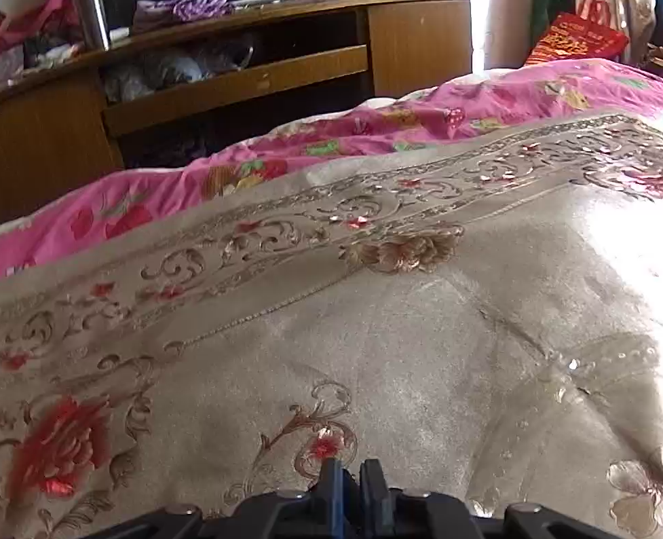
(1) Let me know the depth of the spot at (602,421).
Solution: About 248 mm.
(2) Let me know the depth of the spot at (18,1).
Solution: About 1103 mm.
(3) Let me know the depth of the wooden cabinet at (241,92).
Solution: About 1102 mm.
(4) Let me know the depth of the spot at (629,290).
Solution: About 328 mm.
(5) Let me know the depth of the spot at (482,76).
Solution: About 912 mm.
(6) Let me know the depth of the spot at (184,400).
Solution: About 311 mm.
